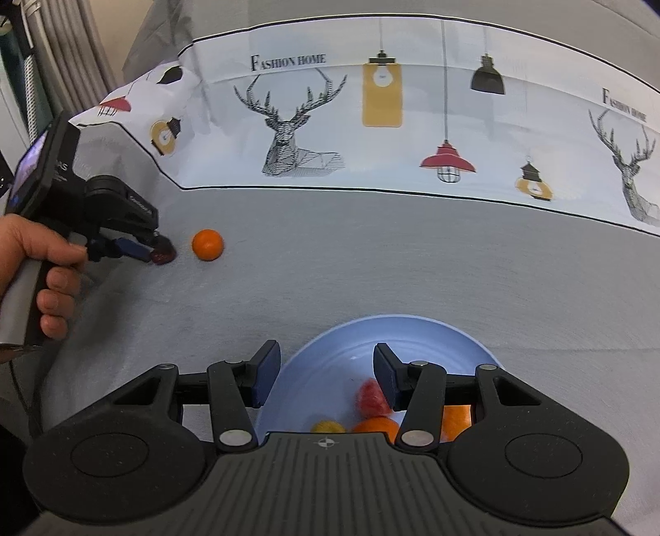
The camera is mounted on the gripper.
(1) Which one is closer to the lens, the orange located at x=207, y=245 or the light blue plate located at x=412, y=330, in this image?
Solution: The light blue plate is nearer.
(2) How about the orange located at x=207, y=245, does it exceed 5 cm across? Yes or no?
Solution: No
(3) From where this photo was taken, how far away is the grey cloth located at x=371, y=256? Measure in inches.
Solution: I'd estimate 13.0 in.
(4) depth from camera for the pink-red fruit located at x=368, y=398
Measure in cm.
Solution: 20.7 cm from the camera.
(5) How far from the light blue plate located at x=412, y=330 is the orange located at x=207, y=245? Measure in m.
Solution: My estimate is 0.239 m.
